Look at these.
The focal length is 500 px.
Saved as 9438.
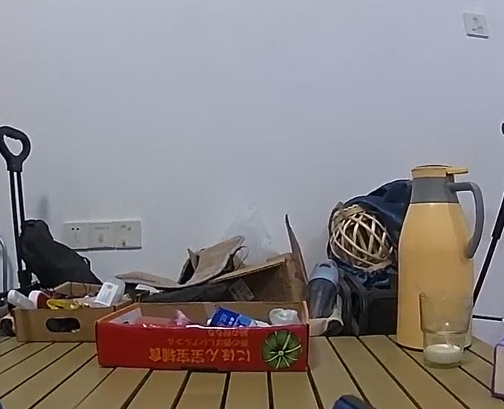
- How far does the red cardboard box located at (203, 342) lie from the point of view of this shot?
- approx. 0.70m
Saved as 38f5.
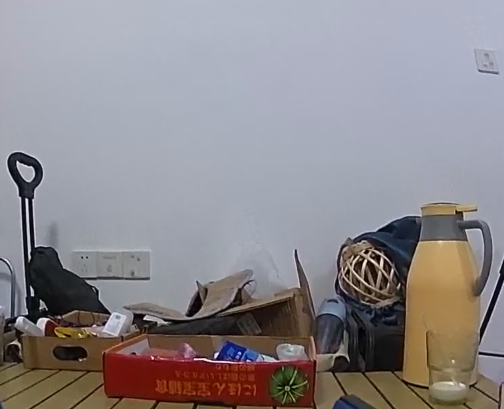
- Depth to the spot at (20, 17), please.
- approx. 1.62m
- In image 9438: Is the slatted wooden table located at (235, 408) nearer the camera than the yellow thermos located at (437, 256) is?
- yes
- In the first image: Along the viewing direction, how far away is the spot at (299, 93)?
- approx. 1.54m
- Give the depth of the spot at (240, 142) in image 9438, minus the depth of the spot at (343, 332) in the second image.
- 0.45m
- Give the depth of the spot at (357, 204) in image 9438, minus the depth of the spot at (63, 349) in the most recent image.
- 0.50m
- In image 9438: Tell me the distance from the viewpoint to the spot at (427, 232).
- approx. 0.80m
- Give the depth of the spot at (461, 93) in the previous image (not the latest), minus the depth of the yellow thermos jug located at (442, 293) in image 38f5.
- 0.76m
